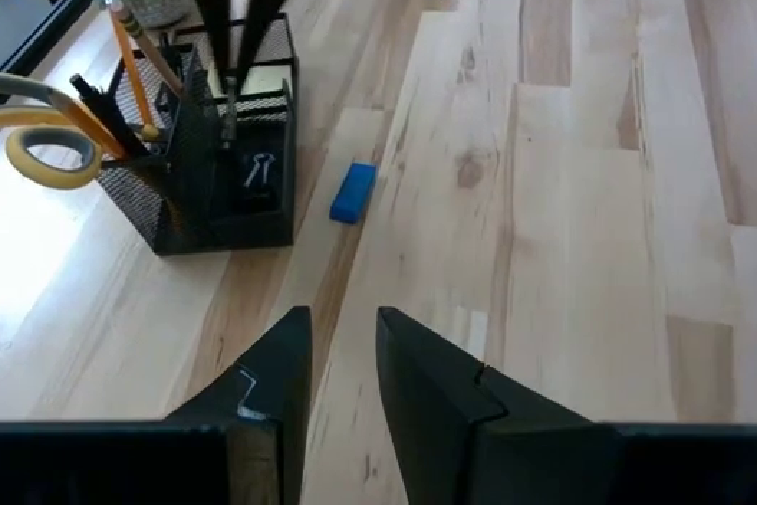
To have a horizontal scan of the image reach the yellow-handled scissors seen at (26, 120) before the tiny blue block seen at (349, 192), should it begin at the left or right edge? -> Left
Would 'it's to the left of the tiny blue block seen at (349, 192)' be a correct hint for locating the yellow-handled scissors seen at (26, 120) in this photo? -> Yes
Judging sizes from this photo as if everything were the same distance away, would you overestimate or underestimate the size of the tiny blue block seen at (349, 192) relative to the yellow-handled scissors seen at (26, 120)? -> Underestimate
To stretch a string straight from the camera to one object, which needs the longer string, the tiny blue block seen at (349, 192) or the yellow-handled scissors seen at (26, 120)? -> The tiny blue block
